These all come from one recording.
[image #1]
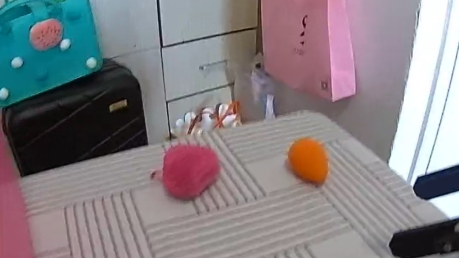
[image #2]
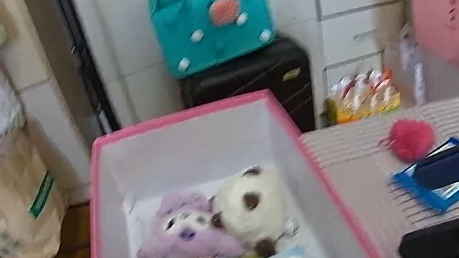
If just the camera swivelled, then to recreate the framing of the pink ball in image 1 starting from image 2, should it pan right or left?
right
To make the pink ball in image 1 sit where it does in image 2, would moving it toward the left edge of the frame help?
no
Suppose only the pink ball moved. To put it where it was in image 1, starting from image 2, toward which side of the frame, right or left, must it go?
left
